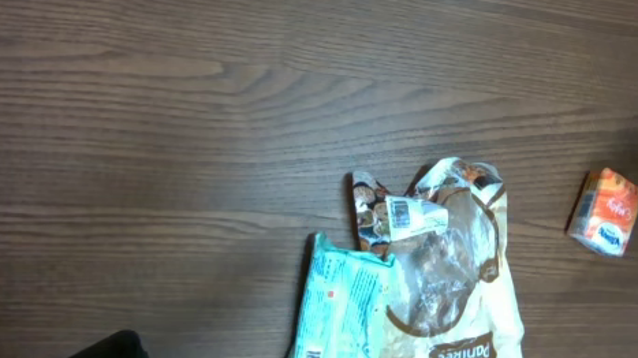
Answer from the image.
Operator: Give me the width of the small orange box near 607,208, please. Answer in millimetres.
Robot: 58 mm.
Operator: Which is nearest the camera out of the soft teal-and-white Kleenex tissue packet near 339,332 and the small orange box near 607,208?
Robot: The soft teal-and-white Kleenex tissue packet.
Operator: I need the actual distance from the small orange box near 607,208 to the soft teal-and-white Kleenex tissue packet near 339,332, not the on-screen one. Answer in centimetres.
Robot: 28.5 cm.
